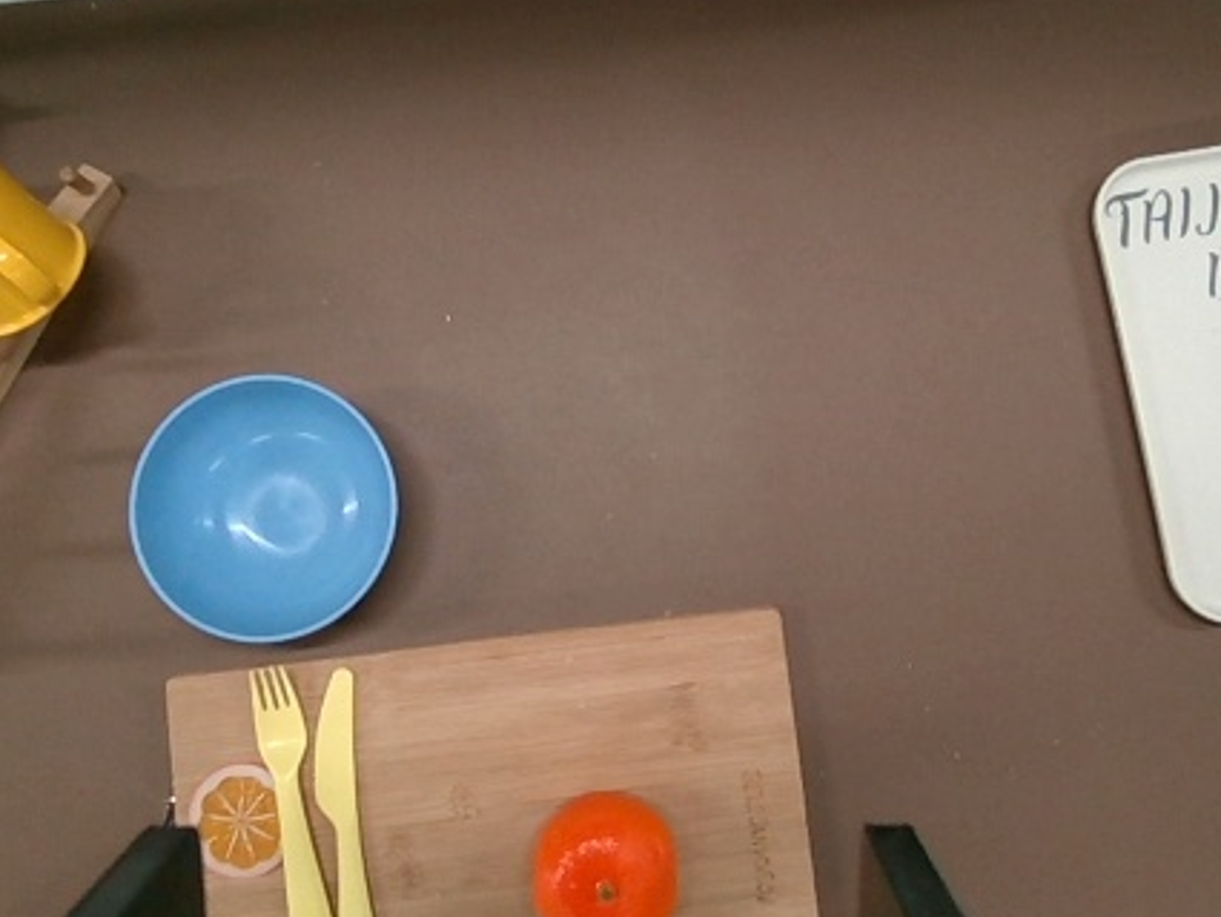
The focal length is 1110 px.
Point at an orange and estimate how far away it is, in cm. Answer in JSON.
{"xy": [603, 872], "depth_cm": 52.7}
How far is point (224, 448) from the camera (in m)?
0.59
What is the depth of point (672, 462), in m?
0.62
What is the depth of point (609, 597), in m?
0.61
